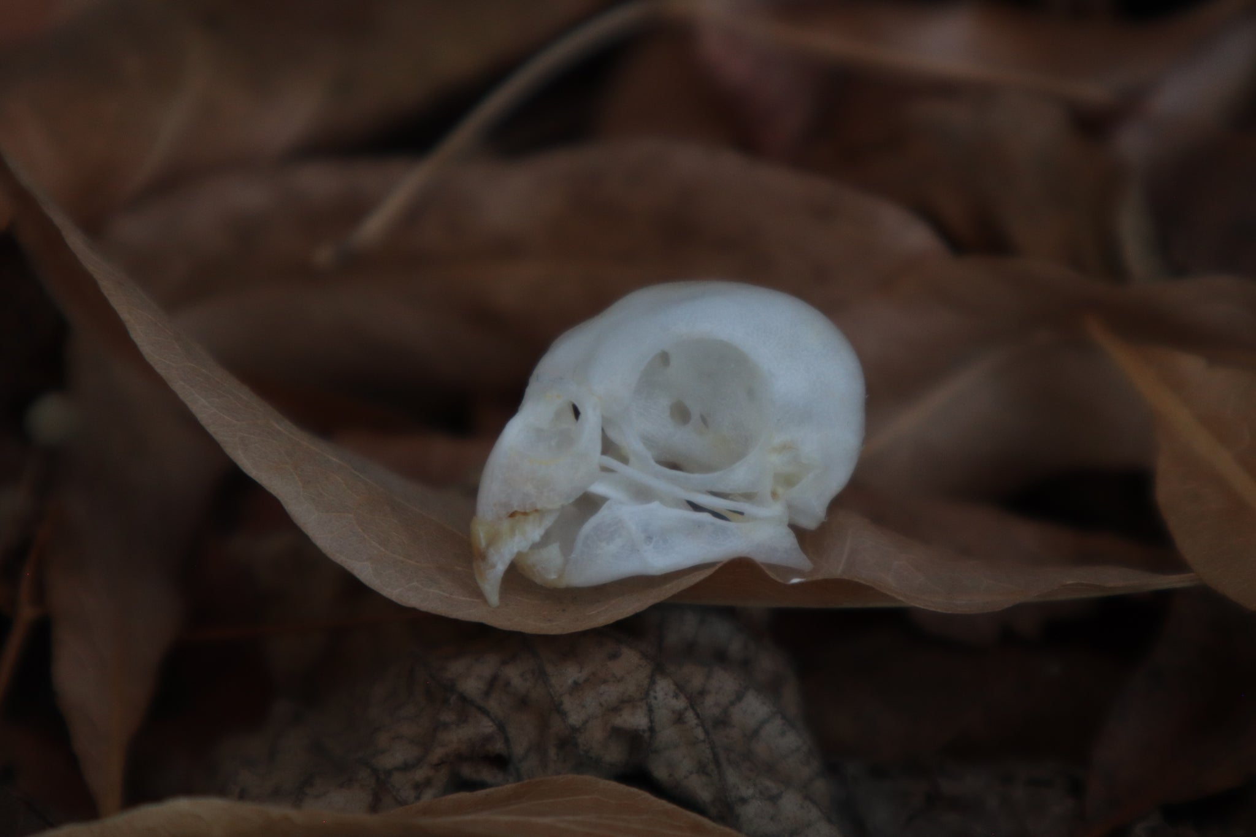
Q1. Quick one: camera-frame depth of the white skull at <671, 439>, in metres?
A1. 0.114 m.

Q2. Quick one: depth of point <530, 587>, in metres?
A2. 0.111 m.

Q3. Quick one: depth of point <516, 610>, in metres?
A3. 0.107 m.

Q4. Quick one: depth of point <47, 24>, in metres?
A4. 0.165 m.

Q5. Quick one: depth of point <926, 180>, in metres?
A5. 0.165 m.

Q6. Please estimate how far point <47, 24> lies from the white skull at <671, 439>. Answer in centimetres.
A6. 9.4 cm.

